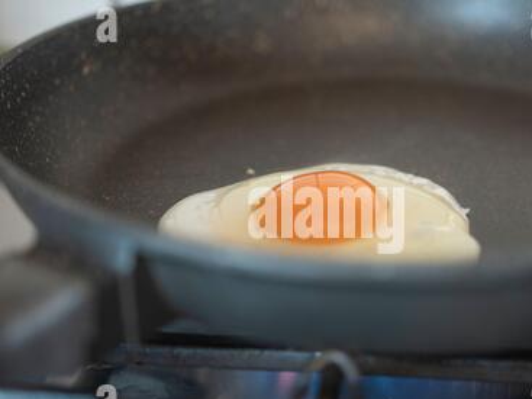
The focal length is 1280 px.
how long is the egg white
Based on the photo, the length of the egg white is estimated at 0.099 m.

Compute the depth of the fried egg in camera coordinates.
From the look of it, the fried egg is 0.407 m from the camera.

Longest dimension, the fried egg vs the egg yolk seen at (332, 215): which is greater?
Between the fried egg and the egg yolk seen at (332, 215), the physically larger object is the fried egg.

